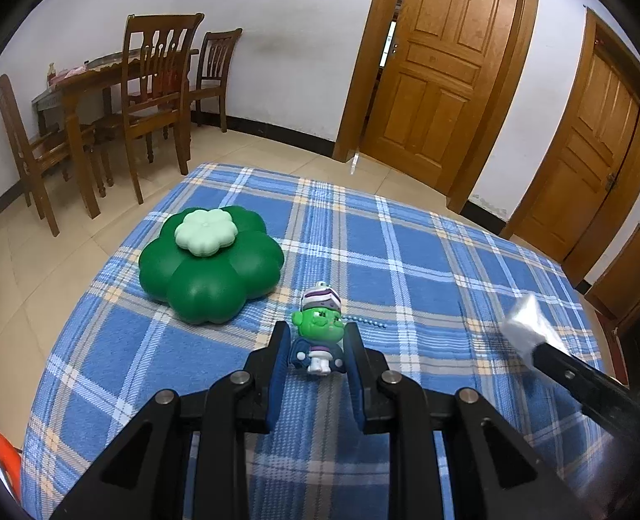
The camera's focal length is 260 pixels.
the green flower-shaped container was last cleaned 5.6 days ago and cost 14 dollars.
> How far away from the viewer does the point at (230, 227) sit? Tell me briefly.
14.5 cm or so.
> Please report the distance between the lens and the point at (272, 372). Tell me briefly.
About 7.9 cm.
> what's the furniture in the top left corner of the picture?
a wooden table with chairs
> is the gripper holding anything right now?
its jaws are open around a small toy figure, but it doesn't look like it's gripping it yet.
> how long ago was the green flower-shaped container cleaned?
it was last cleaned 5.6 days ago.
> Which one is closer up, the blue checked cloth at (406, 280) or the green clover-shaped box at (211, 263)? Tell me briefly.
The nearer one is the green clover-shaped box.
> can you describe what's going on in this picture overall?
a black gripper is reaching over a surface covered with a blue plaid cloth, with a small toy figure between its jaws and a green flower-shaped container nearby. a crumpled white or clear item sits off to the right. behind it there's a tiled floor, a wooden table with chairs, and wooden doors.
